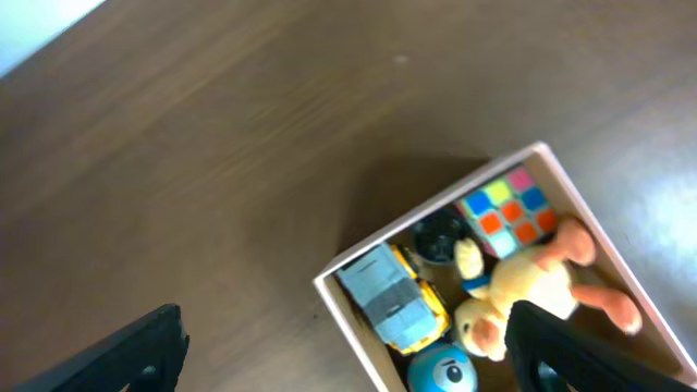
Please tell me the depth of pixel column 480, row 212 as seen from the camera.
Looks like 28.4 cm.
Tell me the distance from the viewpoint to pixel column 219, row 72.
Maybe 37.2 cm.
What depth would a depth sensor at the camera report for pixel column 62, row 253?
Maybe 38.7 cm.
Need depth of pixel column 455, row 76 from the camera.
It's roughly 34.5 cm from the lens.
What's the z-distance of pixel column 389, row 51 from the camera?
That's 35.3 cm.
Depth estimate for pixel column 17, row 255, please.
About 39.3 cm from the camera.
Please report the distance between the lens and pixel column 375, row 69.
Pixel column 375, row 69 sits about 35.4 cm away.
